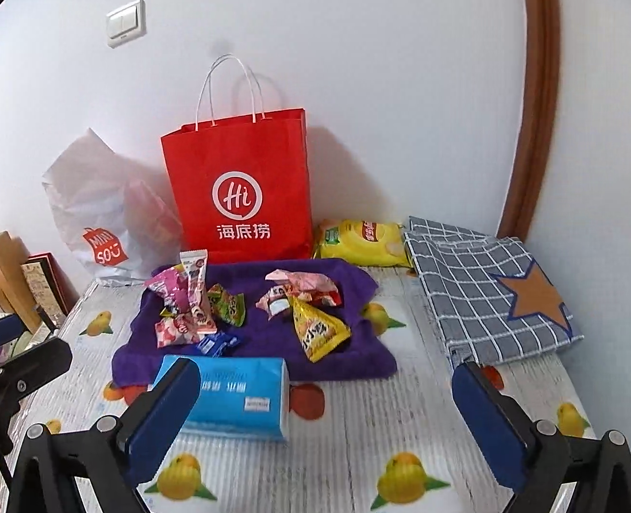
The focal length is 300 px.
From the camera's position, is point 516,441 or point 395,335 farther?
point 395,335

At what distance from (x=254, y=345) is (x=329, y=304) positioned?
0.12 meters

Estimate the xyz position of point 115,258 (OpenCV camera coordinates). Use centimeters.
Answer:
(-38.1, -0.2, 47.2)

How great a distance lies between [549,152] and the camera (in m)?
0.44

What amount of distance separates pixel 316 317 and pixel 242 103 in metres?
0.39

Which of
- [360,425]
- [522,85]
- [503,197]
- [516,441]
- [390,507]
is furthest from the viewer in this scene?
[503,197]

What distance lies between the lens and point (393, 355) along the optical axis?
375 millimetres

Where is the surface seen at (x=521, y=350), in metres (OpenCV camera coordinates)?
(0.288, 0.127, 0.327)

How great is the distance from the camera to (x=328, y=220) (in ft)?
1.93

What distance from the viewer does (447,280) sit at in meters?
0.45

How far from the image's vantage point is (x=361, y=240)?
0.54m

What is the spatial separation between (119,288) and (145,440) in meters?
0.59

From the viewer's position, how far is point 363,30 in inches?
15.84

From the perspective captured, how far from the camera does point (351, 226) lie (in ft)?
1.85

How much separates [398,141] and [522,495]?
22.39 inches

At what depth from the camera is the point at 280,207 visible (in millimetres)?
463

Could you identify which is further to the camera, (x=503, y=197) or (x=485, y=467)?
(x=503, y=197)

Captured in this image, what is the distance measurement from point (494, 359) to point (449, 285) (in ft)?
0.49

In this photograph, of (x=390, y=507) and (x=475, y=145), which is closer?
(x=390, y=507)

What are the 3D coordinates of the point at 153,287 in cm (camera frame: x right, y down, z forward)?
(-25.8, 4.5, 42.1)

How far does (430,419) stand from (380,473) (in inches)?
3.50

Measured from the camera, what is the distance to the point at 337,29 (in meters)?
0.40

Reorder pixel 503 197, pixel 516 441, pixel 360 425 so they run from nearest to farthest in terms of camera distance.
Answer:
pixel 516 441, pixel 360 425, pixel 503 197
